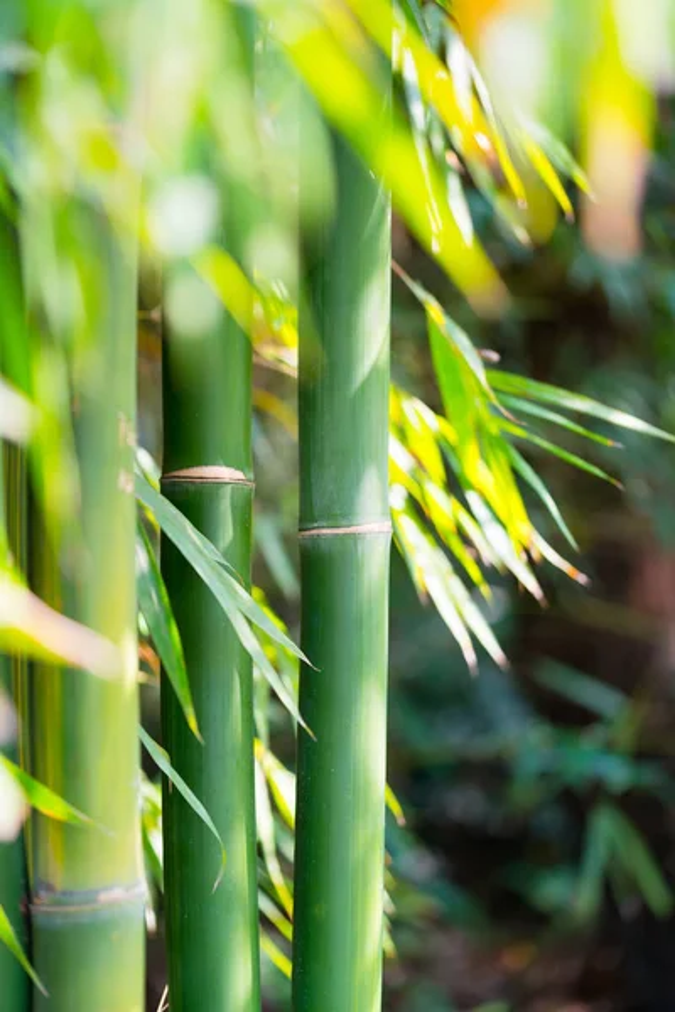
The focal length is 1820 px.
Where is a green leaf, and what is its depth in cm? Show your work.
Pixel: (221, 587)
Edges: (137, 473), (309, 732)
Apparent span = sqrt((309 - 137)**2 + (732 - 473)**2) = 311 px
True span ~ 14.9 cm
Depth = focal length * true span / apparent span = 1820 * 14.9 / 311 = 87.2 cm
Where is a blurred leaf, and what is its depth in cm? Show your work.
Pixel: (556, 419)
Edges: (502, 398), (618, 446)
Apparent span = sqrt((618 - 502)**2 + (446 - 398)**2) = 126 px
True span ~ 8.1 cm
Depth = focal length * true span / apparent span = 1820 * 8.1 / 126 = 117.0 cm
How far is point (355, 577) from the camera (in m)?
0.949
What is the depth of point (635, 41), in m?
0.641
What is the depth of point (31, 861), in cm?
85.0
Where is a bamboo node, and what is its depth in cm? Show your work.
Pixel: (86, 899)
Edges: (29, 904), (145, 894)
Apparent span = sqrt((145 - 29)**2 + (904 - 894)**2) = 116 px
True span ~ 5.4 cm
Depth = focal length * true span / apparent span = 1820 * 5.4 / 116 = 84.7 cm
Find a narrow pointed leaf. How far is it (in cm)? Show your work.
Pixel: (162, 624)
Edges: (139, 525), (198, 736)
Apparent span = sqrt((198 - 139)**2 + (736 - 525)**2) = 219 px
True span ~ 11.0 cm
Depth = focal length * true span / apparent span = 1820 * 11.0 / 219 = 91.4 cm
